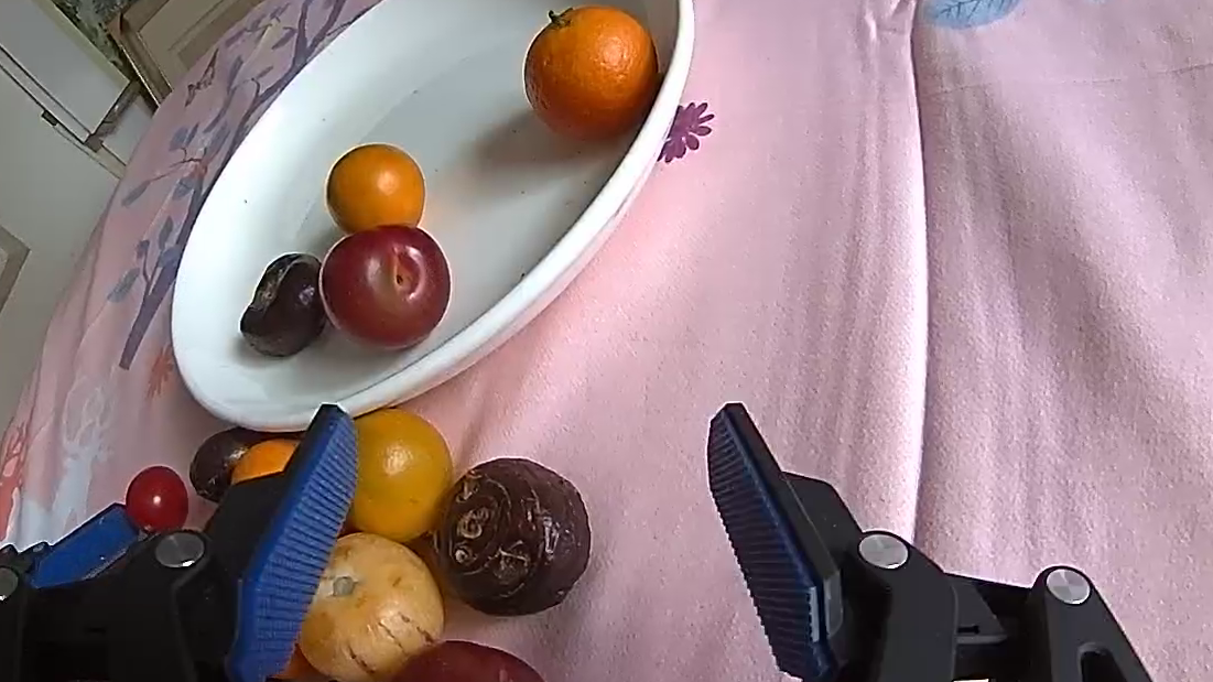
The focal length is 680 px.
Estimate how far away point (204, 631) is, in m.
0.063
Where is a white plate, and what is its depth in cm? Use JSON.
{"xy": [430, 72], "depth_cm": 33.2}
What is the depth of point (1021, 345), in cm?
12.1
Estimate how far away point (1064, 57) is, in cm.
14.5
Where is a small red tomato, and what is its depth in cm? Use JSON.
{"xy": [387, 281], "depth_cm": 19.7}
